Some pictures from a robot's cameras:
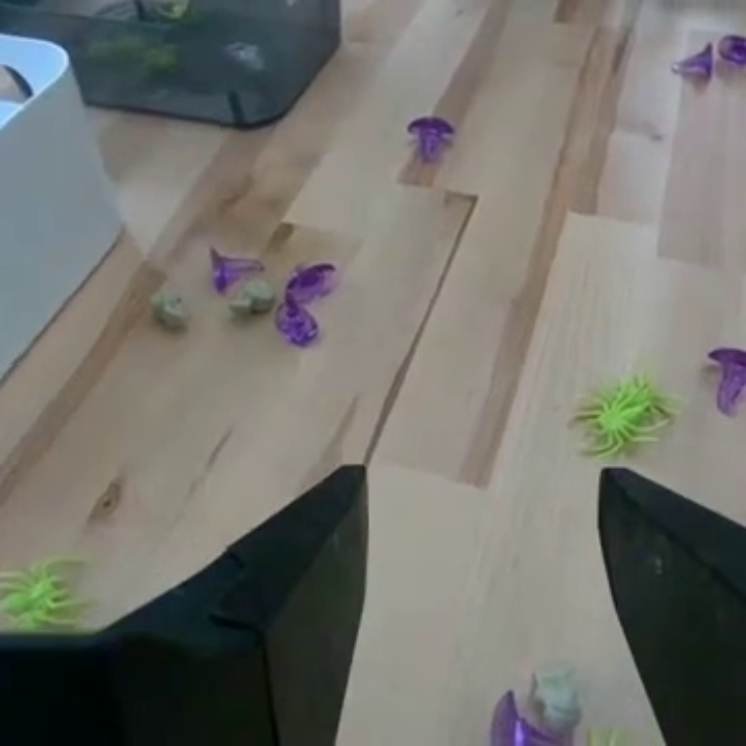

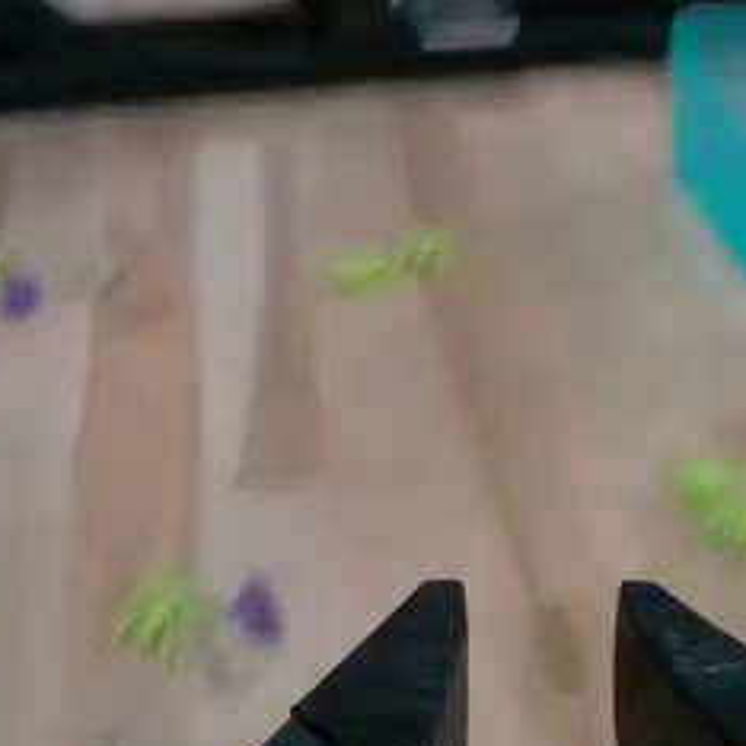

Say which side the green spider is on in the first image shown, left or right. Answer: right
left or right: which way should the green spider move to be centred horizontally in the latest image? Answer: right
